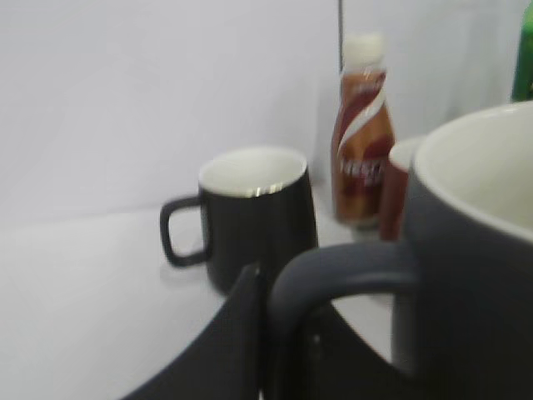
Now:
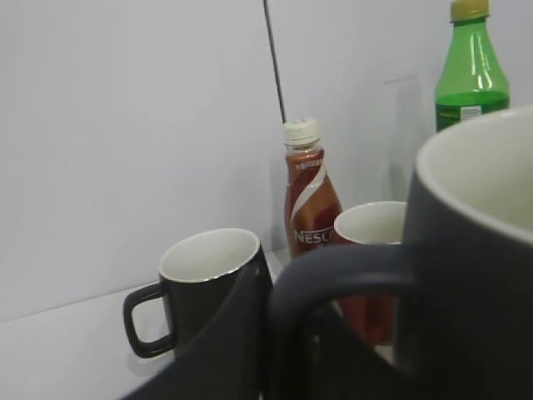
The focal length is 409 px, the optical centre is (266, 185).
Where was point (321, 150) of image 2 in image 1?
[383, 72]
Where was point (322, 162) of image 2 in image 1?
[382, 85]
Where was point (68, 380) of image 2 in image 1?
[101, 281]
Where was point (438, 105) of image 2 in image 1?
[525, 32]
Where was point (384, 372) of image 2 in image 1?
on the gripper
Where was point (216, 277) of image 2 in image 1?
[257, 195]
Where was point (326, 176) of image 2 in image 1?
[384, 102]
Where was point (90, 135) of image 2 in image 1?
[133, 38]
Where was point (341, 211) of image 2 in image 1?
[395, 143]
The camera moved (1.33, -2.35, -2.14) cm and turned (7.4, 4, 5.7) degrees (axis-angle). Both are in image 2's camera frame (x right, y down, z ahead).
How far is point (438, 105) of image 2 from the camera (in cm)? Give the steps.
Same point in image 1: (525, 32)
Lens distortion: small
Without the rotation = (525, 32) rotated by (-7.4, -4, -5.7) degrees = (465, 73)
Disparity in y = 73 − 105 = -32 px
Pixels from centre = 73 − 185 = -112 px
Depth = (focal length × move down − pixels from centre × move ahead) ÷ disparity = (409 × (-2.35) − (-112) × (-2.14)) ÷ (-32) = (-961.15 − 239.68) ÷ (-32) = -1200.83 ÷ (-32) = 37.5 cm
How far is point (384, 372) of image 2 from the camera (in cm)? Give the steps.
Same point in image 1: it moves with the camera, so can't triangulate
Depth ≈ 6.8 cm
